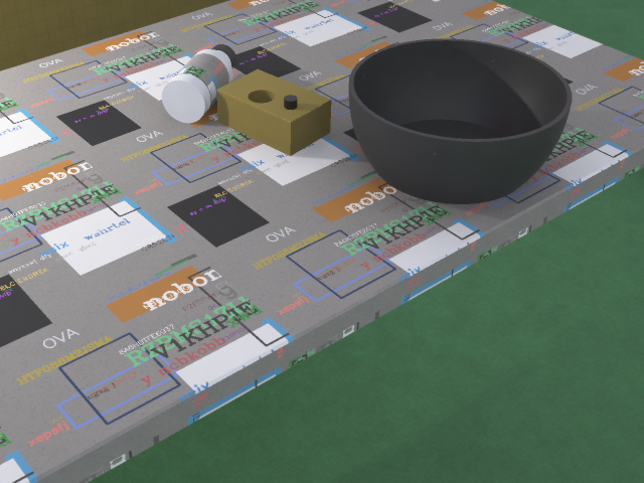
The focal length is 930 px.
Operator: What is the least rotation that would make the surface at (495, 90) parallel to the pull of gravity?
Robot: 18 degrees
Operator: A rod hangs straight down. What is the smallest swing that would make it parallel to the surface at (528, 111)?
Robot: 20 degrees
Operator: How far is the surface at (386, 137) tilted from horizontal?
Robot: 85 degrees
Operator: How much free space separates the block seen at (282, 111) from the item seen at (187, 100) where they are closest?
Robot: 8mm
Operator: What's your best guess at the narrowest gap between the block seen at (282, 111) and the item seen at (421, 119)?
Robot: 28mm
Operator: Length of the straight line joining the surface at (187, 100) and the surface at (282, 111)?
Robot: 102mm
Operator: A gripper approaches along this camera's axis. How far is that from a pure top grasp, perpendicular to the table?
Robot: 53 degrees
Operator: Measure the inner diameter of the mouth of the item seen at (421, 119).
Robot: 186mm
